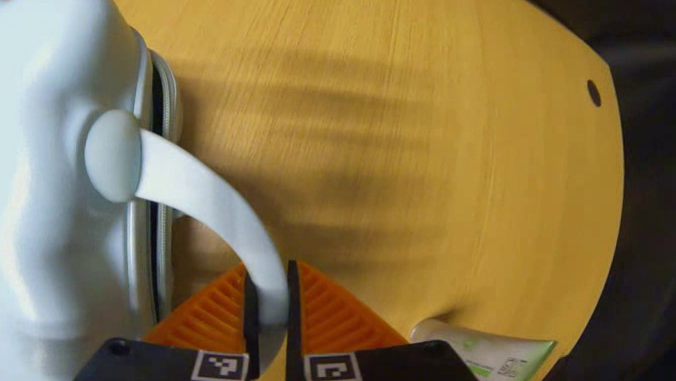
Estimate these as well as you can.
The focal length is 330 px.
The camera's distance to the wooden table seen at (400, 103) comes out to 0.25 m.
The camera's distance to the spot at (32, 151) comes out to 0.06 m.
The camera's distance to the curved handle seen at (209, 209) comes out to 0.11 m.
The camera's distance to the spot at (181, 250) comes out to 0.19 m.
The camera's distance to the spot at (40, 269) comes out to 0.07 m.
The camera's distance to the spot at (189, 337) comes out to 0.08 m.
